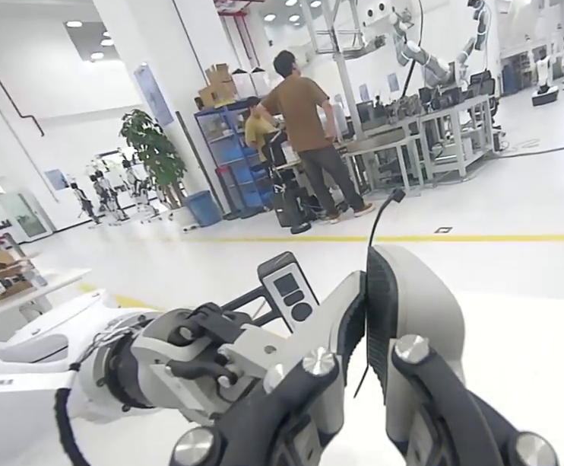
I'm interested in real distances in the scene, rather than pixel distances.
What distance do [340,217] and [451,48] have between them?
3.008 meters

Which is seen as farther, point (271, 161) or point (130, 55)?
point (130, 55)

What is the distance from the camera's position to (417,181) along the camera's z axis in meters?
4.009

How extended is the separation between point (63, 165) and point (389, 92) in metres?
5.390

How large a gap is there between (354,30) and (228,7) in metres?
3.734

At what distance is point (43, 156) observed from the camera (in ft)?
21.730

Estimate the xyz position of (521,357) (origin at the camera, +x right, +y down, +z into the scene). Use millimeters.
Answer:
(324, 169, 384)

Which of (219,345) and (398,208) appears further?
(398,208)

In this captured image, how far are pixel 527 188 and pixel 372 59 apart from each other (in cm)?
276.3

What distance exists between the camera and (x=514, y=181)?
301.6cm

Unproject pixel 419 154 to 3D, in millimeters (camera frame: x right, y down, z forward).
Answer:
(1718, -967, 4005)

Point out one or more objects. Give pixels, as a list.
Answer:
- thin black zip tie [374, 223]

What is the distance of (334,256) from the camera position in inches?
115.85

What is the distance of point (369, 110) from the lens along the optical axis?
178.73 inches

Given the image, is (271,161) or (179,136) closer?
(271,161)

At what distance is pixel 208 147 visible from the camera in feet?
17.628

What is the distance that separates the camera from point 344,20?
452.4 centimetres

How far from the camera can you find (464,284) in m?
1.770
